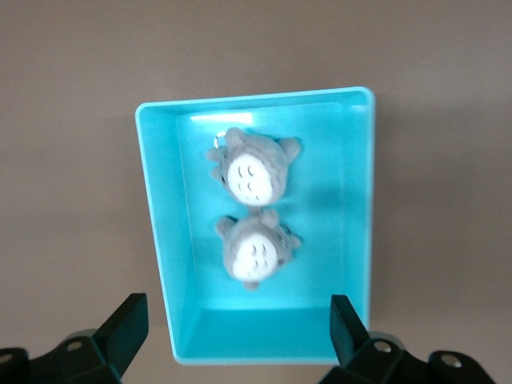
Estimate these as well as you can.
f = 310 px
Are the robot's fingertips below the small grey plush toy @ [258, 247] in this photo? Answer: Yes.
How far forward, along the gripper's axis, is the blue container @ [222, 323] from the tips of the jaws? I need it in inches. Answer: About 11.0 inches along the axis.
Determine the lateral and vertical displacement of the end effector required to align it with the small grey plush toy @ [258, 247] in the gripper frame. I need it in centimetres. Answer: Go 1.0 centimetres to the right and 2.1 centimetres down.
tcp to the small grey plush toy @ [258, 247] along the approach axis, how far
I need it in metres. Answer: Close to 0.215 metres.
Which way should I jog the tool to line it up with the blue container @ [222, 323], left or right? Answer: Left, no doubt.
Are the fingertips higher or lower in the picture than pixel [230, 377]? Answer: The fingertips are higher in the picture.
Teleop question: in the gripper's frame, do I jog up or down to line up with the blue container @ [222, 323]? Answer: In the end effector's frame, pointing straight at the blue container @ [222, 323] requires the gripper to move down.
